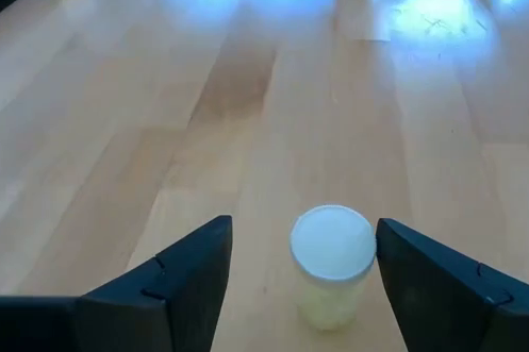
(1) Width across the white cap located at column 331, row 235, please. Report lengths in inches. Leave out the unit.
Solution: 1
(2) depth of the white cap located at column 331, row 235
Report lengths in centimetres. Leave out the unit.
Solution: 11
